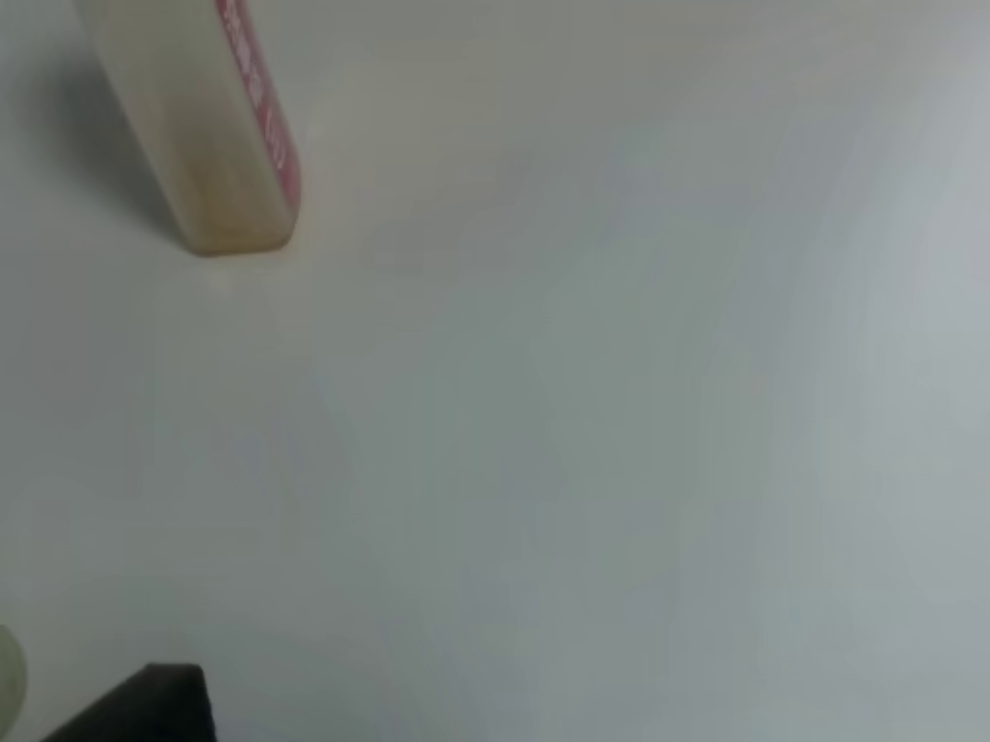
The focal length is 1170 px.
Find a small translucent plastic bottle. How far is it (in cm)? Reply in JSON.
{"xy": [184, 63], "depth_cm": 36.2}
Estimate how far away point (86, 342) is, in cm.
40.6
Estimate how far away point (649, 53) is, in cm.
47.5
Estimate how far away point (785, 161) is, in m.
0.445
